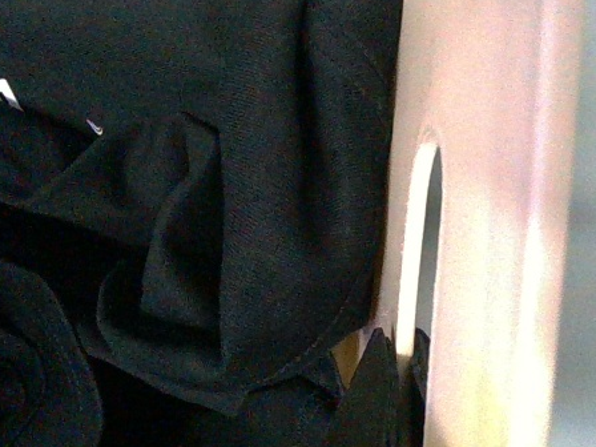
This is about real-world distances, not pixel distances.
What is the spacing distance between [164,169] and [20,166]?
0.062 m

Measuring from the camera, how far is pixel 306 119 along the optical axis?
0.121 meters

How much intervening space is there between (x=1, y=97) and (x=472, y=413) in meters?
0.208

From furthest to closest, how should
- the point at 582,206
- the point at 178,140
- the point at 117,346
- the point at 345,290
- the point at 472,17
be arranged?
the point at 582,206
the point at 178,140
the point at 117,346
the point at 345,290
the point at 472,17

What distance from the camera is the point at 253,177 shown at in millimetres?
114

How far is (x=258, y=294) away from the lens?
4.43 inches

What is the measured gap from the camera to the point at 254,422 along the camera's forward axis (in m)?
0.184

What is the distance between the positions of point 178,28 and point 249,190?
0.236 feet

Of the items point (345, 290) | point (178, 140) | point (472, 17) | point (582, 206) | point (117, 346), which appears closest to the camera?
point (472, 17)

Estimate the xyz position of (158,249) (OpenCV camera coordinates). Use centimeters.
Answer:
(-3.8, 0.7, 14.9)

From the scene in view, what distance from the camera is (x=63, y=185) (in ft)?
0.629

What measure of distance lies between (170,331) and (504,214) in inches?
4.16

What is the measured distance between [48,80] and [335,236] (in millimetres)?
135

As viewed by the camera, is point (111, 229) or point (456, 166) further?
point (111, 229)

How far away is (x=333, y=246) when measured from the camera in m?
0.116

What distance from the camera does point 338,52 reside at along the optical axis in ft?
0.391

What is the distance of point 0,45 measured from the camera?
19.1 centimetres

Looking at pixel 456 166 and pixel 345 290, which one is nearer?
pixel 456 166

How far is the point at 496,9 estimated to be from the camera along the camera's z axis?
0.065 m

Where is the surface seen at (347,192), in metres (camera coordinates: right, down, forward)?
(0.011, -0.007, 0.116)

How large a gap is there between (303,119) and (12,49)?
4.96 inches

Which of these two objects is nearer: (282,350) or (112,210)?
(282,350)

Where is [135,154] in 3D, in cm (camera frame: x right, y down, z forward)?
(-5.7, -2.4, 19.3)
